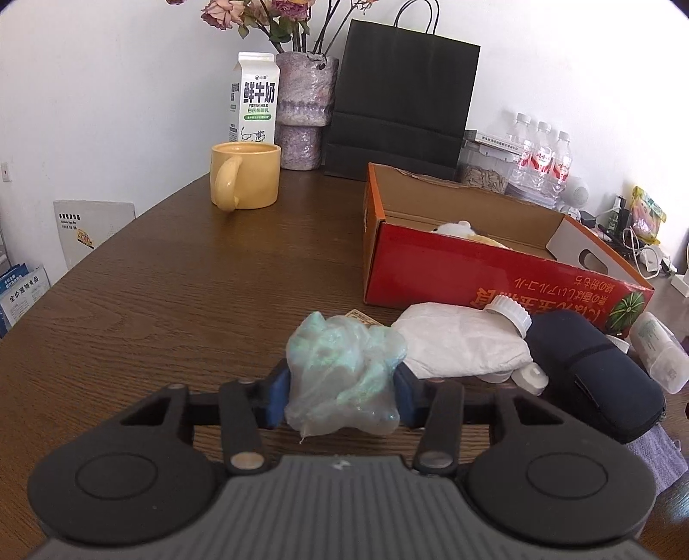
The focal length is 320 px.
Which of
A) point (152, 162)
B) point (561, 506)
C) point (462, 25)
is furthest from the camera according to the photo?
point (152, 162)

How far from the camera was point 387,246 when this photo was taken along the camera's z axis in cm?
22.6

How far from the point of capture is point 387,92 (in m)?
0.52

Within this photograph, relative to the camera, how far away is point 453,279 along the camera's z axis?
0.778 ft

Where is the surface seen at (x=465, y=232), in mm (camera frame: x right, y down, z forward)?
(124, -55, 306)

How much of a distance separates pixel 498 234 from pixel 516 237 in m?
0.03

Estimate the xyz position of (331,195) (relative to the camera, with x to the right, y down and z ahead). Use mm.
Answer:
(-17, -144, 493)

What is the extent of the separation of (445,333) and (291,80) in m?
0.53

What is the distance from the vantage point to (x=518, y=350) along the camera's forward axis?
19.9 cm

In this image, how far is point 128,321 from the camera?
0.662ft

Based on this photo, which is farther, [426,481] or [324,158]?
[324,158]

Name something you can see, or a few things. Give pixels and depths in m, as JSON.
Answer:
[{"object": "crumpled bag", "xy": [342, 371], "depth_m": 0.124}, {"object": "worktop", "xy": [172, 280], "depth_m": 0.252}, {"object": "red box", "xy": [495, 276], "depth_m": 0.233}]

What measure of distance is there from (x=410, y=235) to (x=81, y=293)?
28.1 centimetres

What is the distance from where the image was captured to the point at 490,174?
0.58 meters

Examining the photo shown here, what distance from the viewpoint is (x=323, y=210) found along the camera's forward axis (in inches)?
17.08

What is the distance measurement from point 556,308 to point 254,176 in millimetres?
369

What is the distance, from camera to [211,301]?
0.24m
